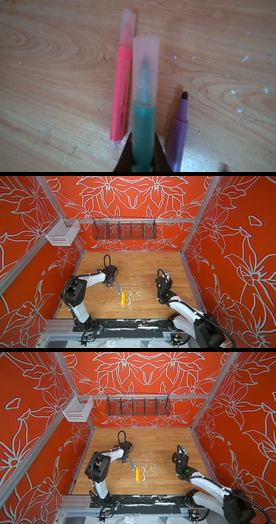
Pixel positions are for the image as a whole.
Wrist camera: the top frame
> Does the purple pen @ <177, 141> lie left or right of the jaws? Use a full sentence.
To center on the purple pen @ <177, 141>, the arm must translate right.
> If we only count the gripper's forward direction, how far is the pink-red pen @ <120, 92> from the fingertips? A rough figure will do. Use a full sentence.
The gripper's remaining advance to be level with the pink-red pen @ <120, 92> is 3 centimetres.
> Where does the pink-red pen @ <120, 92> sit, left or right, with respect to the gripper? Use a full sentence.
To line up with the pink-red pen @ <120, 92>, the gripper must shift left.
